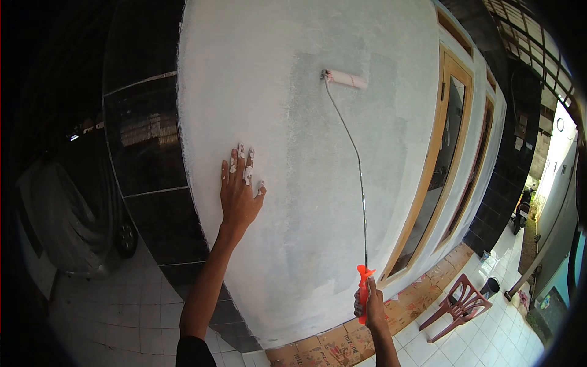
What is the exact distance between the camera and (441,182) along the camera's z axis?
863 mm

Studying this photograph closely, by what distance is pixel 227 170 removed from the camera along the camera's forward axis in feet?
1.234

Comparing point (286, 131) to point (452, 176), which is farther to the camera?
point (452, 176)

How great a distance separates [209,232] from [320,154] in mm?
358

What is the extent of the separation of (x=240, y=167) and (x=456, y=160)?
1143 millimetres

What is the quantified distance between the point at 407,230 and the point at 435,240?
725 millimetres

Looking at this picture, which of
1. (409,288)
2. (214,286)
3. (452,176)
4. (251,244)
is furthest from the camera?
(409,288)

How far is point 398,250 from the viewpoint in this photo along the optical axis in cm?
96.1

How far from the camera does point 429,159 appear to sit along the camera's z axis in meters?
0.685

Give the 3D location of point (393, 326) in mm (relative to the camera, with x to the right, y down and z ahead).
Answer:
(841, 1303, 1249)

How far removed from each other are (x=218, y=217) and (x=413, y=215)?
2.864ft

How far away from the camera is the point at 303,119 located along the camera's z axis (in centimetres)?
40.7

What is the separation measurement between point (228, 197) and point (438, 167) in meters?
0.930

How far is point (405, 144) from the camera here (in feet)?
1.911

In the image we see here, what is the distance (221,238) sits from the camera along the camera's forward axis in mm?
346

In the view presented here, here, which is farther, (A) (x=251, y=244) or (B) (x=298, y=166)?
(A) (x=251, y=244)

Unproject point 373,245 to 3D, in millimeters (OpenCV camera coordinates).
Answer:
(317, 262, 788)

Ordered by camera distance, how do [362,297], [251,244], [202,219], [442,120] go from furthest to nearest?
1. [442,120]
2. [251,244]
3. [202,219]
4. [362,297]

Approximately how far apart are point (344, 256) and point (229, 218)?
1.792ft

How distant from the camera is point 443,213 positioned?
1.066 metres

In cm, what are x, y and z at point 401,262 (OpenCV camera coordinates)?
(111.1, 85.0, 182.1)

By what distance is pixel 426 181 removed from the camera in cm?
75.3

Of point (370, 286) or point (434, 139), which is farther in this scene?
point (434, 139)
